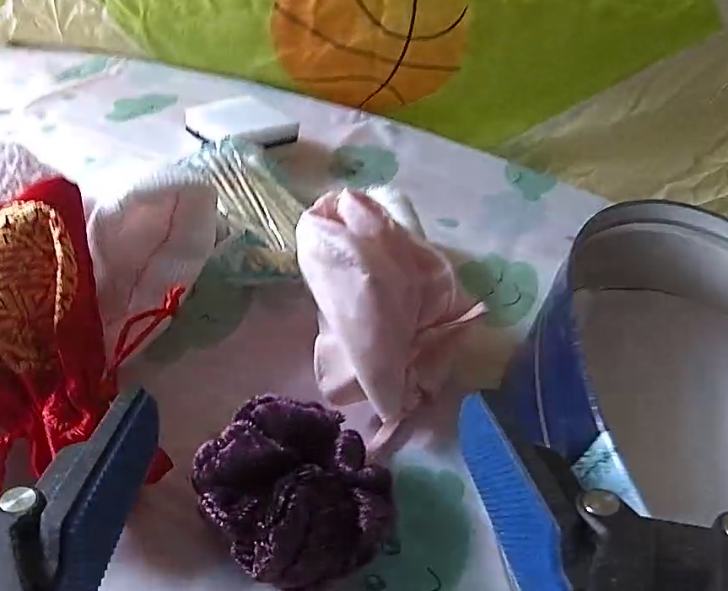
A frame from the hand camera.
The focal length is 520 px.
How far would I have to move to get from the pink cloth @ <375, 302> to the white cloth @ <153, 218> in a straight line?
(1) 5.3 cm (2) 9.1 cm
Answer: 2
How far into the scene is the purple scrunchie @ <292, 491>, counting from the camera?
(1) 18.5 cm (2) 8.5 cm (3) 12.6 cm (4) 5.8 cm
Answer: 3
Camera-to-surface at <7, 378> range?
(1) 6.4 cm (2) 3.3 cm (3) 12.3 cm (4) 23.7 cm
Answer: 3
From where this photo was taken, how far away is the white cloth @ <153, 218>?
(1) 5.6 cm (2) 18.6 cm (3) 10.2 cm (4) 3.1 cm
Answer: 2
